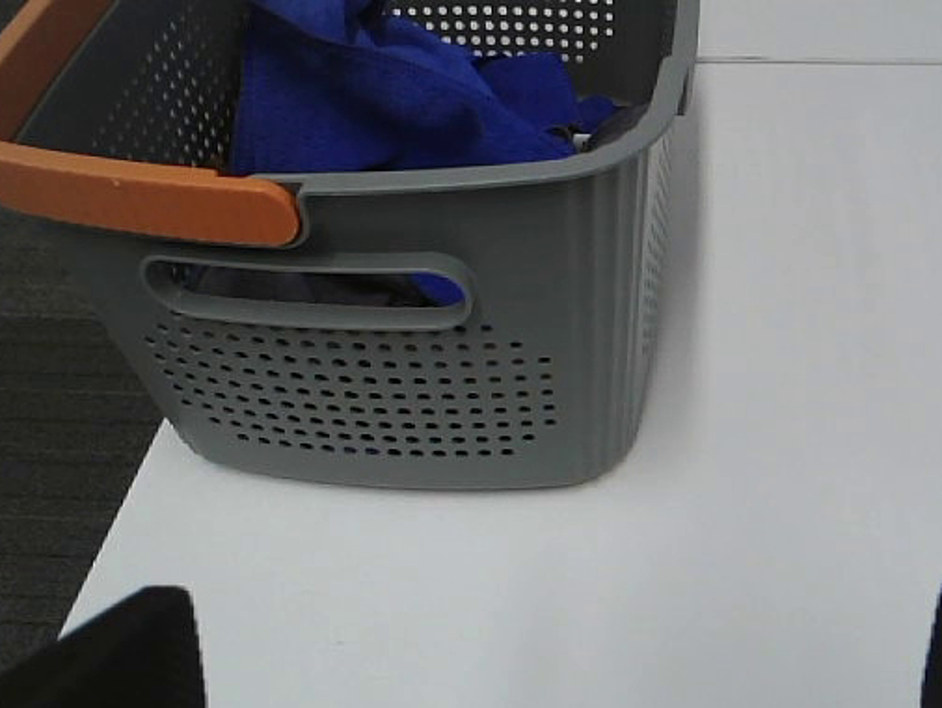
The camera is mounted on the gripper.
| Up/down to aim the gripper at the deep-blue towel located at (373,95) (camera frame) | up |
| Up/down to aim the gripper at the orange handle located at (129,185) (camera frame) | up |
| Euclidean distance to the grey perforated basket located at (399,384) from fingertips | 10.5 in |
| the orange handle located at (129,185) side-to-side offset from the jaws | 5.4 in left |
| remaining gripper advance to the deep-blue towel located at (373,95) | 15.1 in |
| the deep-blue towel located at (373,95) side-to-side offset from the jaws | 3.5 in left |
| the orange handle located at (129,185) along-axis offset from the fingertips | 8.0 in |
